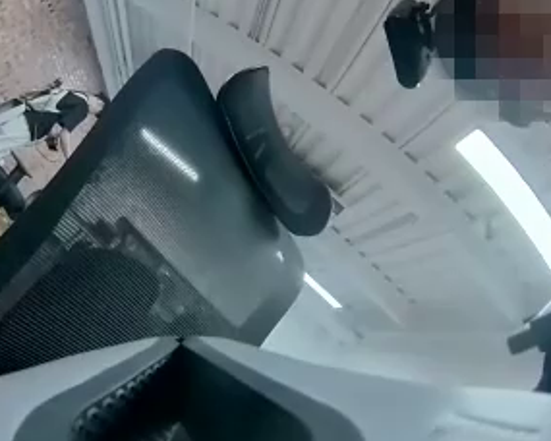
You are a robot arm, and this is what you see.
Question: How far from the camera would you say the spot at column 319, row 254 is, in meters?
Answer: 3.951 m

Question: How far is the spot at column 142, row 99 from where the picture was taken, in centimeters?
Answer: 30.6 cm

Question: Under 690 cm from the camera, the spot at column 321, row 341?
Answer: yes

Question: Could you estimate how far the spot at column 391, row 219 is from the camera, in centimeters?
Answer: 313.7 cm

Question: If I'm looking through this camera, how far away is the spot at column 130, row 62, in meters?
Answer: 2.933 m

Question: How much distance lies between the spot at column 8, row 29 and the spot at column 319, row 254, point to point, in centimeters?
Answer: 441.4 cm

